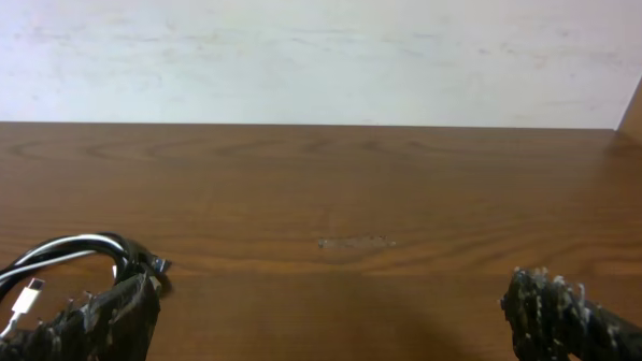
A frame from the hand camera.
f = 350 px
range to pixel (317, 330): 27.4 cm
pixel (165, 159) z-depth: 50.4 cm
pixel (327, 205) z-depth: 41.6 cm
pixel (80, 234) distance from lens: 36.1 cm
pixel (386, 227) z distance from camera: 38.3 cm
